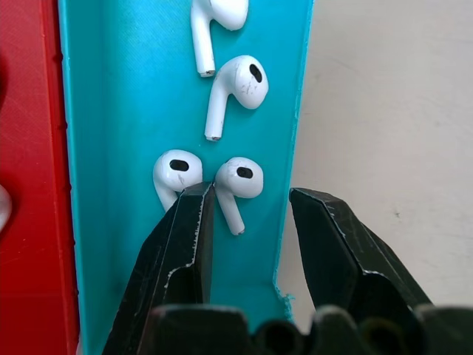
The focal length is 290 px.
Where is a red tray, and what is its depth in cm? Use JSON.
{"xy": [30, 228], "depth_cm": 9.5}
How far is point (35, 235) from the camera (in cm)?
9.5
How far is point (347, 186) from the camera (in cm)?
11.9
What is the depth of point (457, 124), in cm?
12.5
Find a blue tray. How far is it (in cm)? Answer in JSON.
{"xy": [137, 94], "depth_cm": 9.7}
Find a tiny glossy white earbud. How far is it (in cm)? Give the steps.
Location: (178, 168)
Opposite edges: (156, 189), (195, 156)
Size in the image = √((195 − 156)² + (189 − 156)²) = 51 px
Actual size ≈ 1.8 cm
Distance from the camera = focal length × actual size ÷ size in the image = 290 × 1.8 ÷ 51 = 10.2 cm
